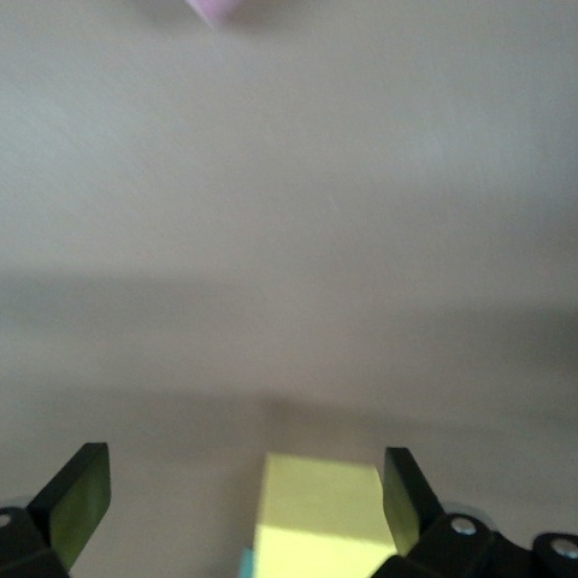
| required TCP move to reach the yellow block at (316, 517) | right: 3 cm, down: 4 cm and forward: 4 cm |
